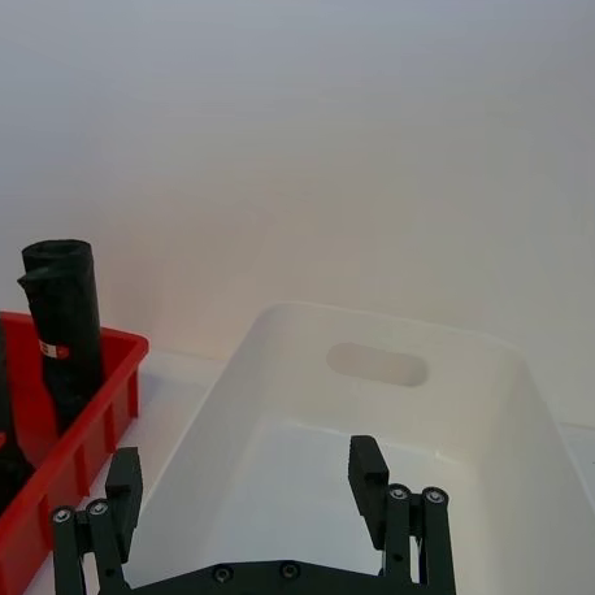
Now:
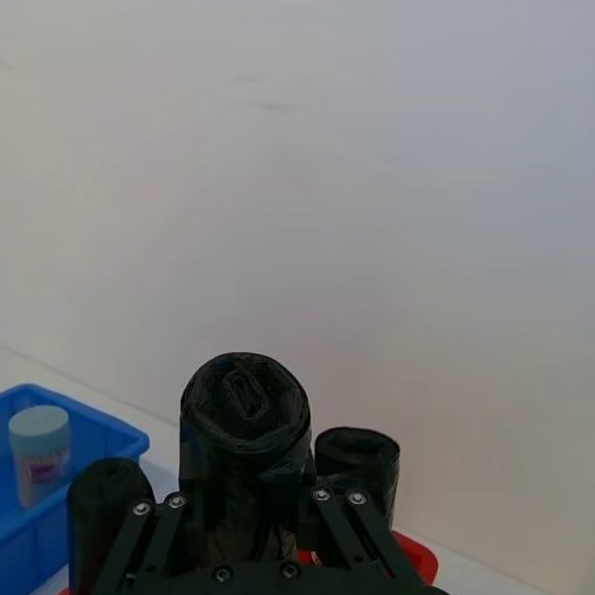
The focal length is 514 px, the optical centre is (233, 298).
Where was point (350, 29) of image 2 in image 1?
out of view
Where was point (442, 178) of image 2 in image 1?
[122, 36]
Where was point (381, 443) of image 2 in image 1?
[77, 246]
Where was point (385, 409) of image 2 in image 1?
[114, 247]
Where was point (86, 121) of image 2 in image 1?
out of view
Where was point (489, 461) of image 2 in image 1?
[193, 272]
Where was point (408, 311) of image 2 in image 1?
[116, 157]
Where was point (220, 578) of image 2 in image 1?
on the gripper
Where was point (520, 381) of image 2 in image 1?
[203, 203]
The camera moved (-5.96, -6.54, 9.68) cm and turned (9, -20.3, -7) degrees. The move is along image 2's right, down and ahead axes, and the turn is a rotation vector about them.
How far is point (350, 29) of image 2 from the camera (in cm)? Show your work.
In image 1: out of view, so can't triangulate
Estimated depth: about 37.9 cm
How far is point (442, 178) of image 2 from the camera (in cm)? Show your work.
In image 1: (122, 36)
Lens distortion: small
With the camera's turn undone = (122, 36) rotated by (-9, 20.3, 7) degrees = (333, 132)
Shift in x = 333 - 442 = -109 px
Pixels from centre = 333 - 233 = 100 px
Depth = (focal length * move right - pixels from centre * move ahead) / shift = (514 * (-5.96) - 100 * 9.68) / (-109) = (-3063.44 - 968) / (-109) = -4031.44 / (-109) = 37.0 cm
